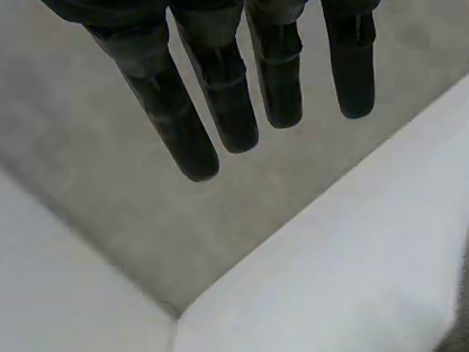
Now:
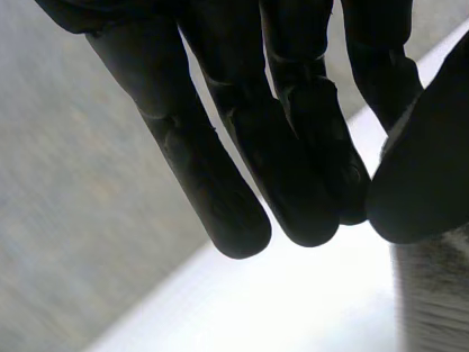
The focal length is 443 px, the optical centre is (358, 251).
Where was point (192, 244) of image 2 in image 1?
[296, 199]
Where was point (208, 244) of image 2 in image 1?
[310, 200]
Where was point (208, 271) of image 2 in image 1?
[310, 221]
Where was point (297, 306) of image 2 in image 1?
[389, 243]
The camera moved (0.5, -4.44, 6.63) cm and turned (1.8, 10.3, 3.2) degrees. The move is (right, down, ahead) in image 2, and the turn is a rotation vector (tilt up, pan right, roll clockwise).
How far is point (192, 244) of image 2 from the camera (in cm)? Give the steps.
Same point in image 1: (296, 199)
Lens distortion: small
Without the rotation = (296, 199) rotated by (-1.8, -10.3, -3.2) degrees = (210, 217)
Parallax in y = 217 − 244 = -27 px
Pixels from centre = 217 − 251 = -34 px
Depth = (focal length × move down − pixels from centre × move ahead) ÷ parallax = (443 × (-4.44) − (-34) × 6.63) ÷ (-27) = (-1966.92 − (-225.42)) ÷ (-27) = -1741.5 ÷ (-27) = 64.5 cm
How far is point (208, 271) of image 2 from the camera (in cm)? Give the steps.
Same point in image 1: (310, 221)
Lens distortion: small
Without the rotation = (310, 221) rotated by (-1.8, -10.3, -3.2) degrees = (226, 239)
Parallax in y = 239 − 271 = -32 px
Pixels from centre = 239 − 251 = -12 px
Depth = (focal length × move down − pixels from centre × move ahead) ÷ parallax = (443 × (-4.44) − (-12) × 6.63) ÷ (-32) = (-1966.92 − (-79.56)) ÷ (-32) = -1887.36 ÷ (-32) = 59.0 cm
